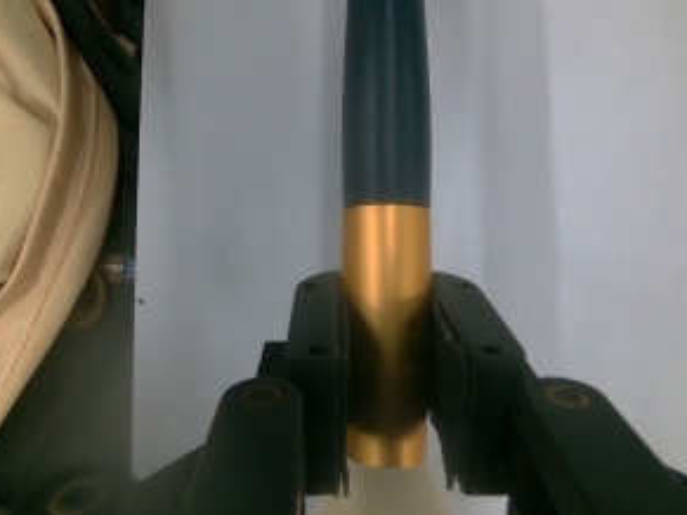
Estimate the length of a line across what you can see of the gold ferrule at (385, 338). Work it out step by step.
Actual size ≈ 4.0 cm
Endpoints: (385, 206), (385, 466)
Apparent size = 466 - 206 = 260 px
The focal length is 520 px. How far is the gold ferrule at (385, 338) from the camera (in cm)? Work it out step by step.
Depth = focal length · actual size / apparent size = 520 · 4.0 / 260 = 8.0 cm
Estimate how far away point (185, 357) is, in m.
0.163
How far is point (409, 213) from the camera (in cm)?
7.9
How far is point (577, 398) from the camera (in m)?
0.064
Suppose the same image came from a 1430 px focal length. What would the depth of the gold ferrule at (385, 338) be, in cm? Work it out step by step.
Depth = focal length · actual size / apparent size = 1430 · 4.0 / 260 = 22.0 cm
